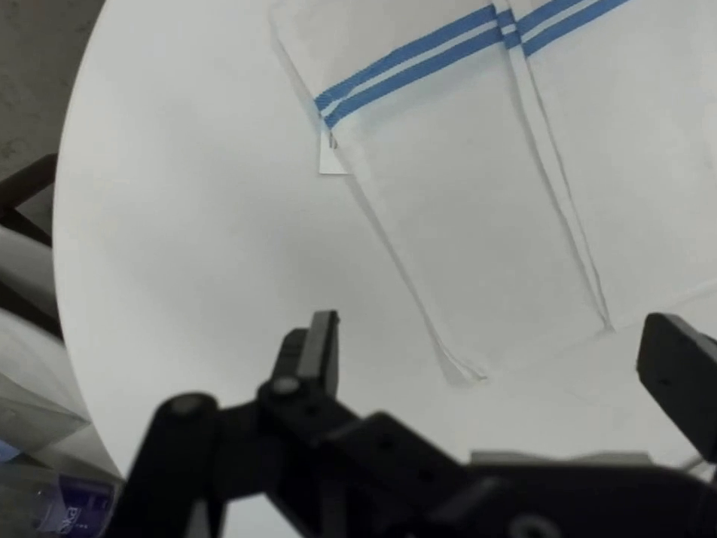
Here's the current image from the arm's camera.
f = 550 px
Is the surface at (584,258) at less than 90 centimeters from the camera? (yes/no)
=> Yes
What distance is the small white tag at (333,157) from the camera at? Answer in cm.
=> 40.2 centimeters
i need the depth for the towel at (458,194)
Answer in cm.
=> 41.6 centimeters
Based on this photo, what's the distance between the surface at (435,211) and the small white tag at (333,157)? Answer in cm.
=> 8.7 centimeters
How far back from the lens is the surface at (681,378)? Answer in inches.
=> 5.4 inches
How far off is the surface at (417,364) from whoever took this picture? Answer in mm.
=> 474 millimeters
